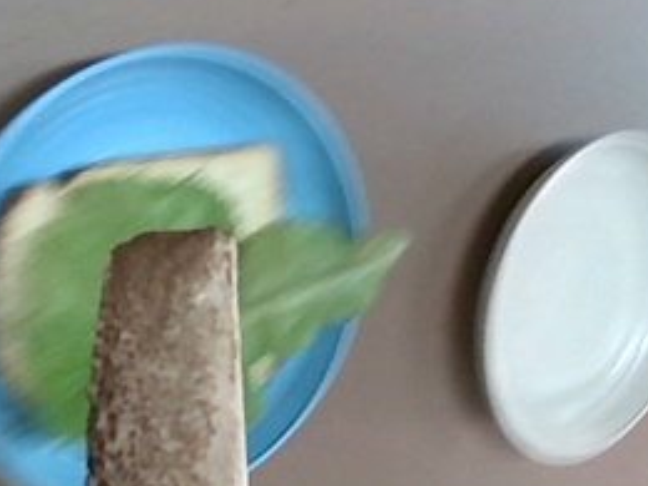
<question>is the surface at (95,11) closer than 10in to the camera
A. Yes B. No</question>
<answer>B.</answer>
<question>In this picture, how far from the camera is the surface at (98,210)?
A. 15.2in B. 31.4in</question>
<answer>A.</answer>
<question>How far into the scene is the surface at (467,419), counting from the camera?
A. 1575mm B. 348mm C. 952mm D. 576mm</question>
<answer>D.</answer>
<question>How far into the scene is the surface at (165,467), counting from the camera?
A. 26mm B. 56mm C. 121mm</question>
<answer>C.</answer>
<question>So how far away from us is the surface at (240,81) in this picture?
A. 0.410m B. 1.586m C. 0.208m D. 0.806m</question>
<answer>A.</answer>
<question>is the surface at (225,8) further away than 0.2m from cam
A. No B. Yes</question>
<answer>B.</answer>
